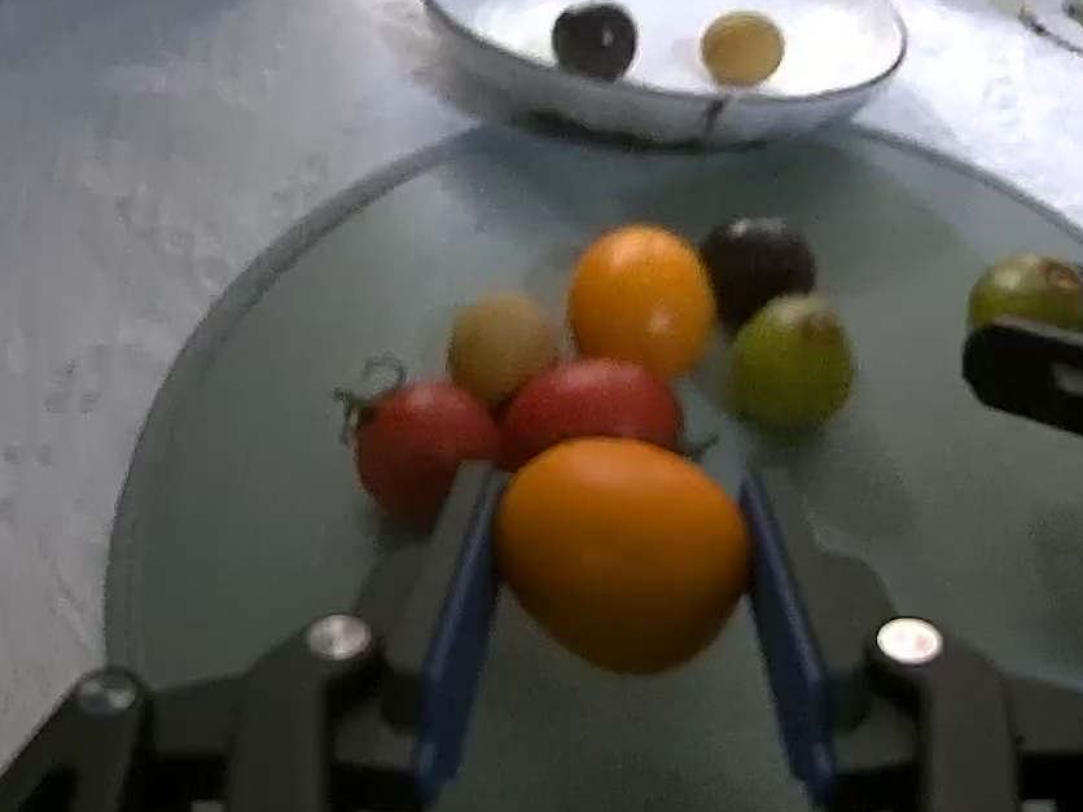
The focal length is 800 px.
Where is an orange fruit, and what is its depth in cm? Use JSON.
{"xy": [623, 560], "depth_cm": 9.9}
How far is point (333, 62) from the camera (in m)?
0.26
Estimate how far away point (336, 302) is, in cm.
18.6
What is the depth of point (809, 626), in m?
0.08
